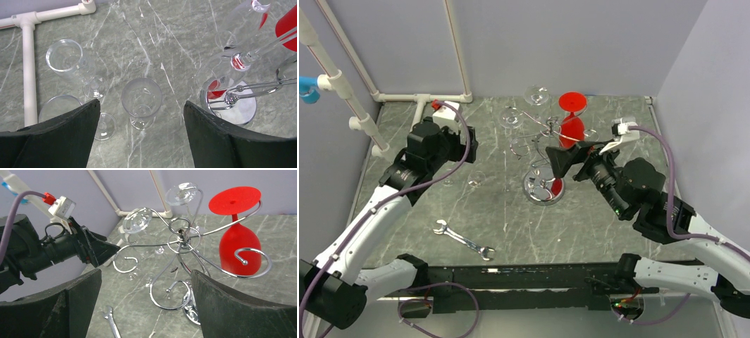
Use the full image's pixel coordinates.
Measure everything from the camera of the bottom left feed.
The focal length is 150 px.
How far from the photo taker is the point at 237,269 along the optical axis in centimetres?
31.1

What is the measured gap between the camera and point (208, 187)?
0.628 meters

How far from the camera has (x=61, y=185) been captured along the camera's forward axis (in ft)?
2.327

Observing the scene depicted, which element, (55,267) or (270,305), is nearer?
(270,305)

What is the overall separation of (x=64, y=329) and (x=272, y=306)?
106 millimetres

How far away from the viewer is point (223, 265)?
341 millimetres

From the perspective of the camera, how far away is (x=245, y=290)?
47.1 cm

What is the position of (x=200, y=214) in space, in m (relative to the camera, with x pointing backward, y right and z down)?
(-0.750, 0.247, -0.189)

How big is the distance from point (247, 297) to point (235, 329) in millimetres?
20

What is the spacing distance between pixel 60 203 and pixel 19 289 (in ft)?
1.828

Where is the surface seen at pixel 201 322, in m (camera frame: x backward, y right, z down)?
(-0.117, 0.039, 0.054)

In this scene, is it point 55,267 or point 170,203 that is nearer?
point 170,203

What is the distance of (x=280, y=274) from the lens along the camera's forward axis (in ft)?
1.519

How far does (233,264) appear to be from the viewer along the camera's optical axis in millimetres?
305

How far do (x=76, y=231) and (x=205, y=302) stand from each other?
0.313 m

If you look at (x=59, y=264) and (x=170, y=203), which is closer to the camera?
(x=170, y=203)

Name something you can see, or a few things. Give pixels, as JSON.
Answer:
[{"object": "wine glass", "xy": [233, 240]}]

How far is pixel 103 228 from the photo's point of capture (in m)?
0.939
